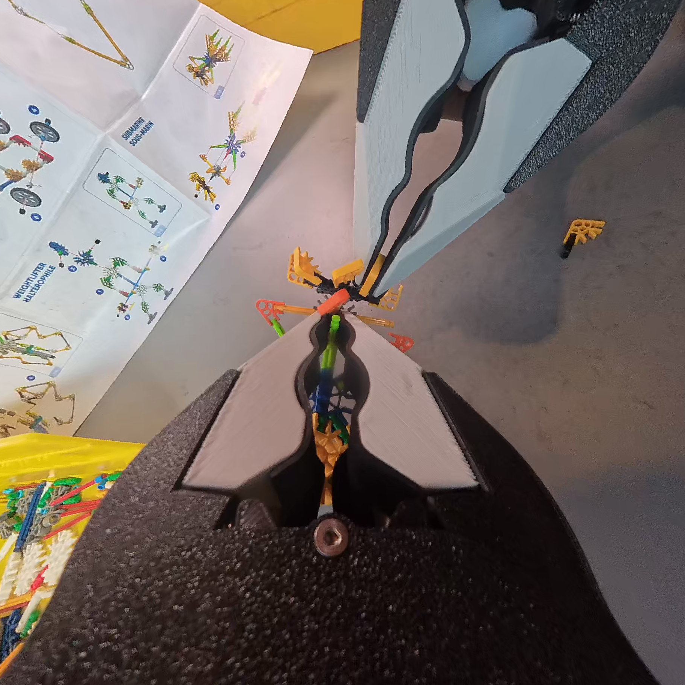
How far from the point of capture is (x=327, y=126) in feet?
1.01

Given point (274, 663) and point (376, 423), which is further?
point (376, 423)

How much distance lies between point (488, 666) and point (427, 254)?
0.12m

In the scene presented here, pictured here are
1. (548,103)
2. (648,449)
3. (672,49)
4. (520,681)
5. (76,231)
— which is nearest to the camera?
(520,681)

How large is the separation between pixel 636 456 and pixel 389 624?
151mm

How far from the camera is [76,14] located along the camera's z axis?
27.5 cm

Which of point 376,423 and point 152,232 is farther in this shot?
point 152,232

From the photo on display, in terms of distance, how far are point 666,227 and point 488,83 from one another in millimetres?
131

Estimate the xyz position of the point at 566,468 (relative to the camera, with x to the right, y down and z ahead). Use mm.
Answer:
(103, 58, 142)

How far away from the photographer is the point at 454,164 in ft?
0.37

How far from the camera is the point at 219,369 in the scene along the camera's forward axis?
0.26m

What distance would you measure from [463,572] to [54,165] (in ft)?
1.31

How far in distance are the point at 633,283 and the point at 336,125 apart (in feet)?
0.93

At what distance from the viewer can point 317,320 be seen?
4.84 inches

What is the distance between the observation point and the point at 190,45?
0.32 meters

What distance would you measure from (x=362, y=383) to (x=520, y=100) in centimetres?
10.8

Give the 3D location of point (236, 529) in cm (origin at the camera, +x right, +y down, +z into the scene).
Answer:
(-2.1, 3.6, 5.8)

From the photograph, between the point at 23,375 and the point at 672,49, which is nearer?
the point at 672,49

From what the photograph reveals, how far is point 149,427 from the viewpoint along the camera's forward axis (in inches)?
10.61

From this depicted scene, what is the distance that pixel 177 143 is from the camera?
12.66 inches

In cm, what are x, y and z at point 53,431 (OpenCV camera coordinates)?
(-32.1, 9.8, 32.7)

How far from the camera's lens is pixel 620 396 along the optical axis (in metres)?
0.14

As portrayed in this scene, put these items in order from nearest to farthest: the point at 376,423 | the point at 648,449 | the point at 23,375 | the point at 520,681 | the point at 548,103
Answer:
the point at 520,681 → the point at 376,423 → the point at 548,103 → the point at 648,449 → the point at 23,375
